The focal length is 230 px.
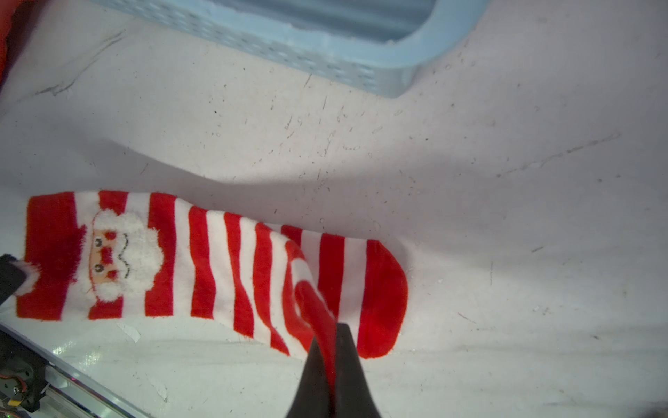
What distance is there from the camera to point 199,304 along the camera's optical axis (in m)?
0.181

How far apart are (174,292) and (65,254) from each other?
0.274 feet

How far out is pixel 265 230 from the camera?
0.152 meters

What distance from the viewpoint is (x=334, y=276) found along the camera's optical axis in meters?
0.152

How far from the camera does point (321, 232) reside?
6.33 inches

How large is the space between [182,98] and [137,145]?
0.187ft

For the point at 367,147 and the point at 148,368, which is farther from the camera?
the point at 148,368

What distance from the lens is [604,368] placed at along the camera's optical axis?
0.431 ft

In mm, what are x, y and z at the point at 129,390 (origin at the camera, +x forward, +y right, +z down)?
(239, -205, 178)

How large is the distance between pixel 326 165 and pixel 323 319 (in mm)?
89

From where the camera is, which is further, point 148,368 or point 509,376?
point 148,368

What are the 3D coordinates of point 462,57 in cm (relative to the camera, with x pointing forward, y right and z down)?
(12.6, 7.1, -7.3)

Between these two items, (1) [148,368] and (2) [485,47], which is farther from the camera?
(1) [148,368]

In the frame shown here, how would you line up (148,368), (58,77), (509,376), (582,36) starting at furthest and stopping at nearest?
(148,368), (58,77), (509,376), (582,36)

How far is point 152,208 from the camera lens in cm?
17.4

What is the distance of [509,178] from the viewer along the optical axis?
128 millimetres

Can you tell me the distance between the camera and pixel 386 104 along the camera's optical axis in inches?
5.44

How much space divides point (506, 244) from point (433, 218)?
0.041m

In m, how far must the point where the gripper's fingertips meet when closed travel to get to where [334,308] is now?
0.058

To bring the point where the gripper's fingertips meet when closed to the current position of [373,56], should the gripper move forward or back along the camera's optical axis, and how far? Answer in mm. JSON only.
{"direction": "back", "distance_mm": 34}

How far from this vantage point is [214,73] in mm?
162

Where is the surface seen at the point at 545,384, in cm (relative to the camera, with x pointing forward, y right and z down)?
(14.0, 12.9, 10.1)

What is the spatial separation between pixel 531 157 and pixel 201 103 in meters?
0.209

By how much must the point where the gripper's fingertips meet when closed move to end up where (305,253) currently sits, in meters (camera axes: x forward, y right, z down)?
(0.060, -0.016, -0.020)

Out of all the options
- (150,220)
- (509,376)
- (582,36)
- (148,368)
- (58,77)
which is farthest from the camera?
(148,368)

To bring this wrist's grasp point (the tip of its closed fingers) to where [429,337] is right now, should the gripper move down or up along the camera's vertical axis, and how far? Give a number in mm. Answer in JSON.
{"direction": "down", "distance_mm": 30}

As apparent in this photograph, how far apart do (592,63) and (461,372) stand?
0.175 m
